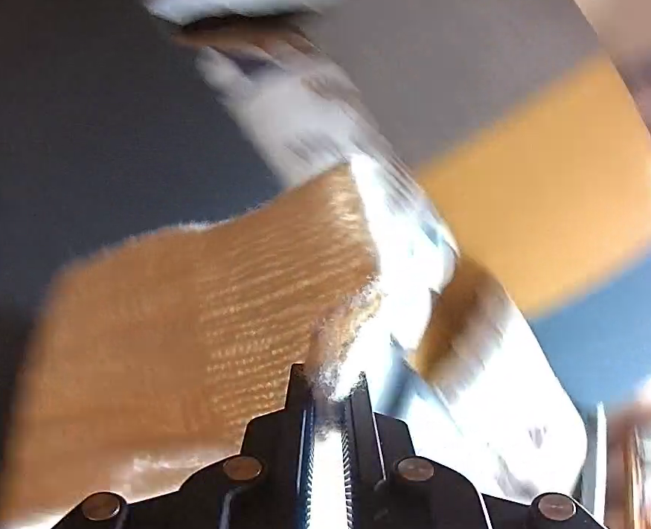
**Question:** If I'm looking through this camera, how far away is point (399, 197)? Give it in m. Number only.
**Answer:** 0.689

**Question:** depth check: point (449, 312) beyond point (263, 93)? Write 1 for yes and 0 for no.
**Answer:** 1

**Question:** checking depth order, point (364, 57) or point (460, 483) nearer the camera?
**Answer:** point (460, 483)

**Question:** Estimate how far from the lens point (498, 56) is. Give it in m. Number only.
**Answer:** 0.709

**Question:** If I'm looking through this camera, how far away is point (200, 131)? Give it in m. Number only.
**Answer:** 0.324

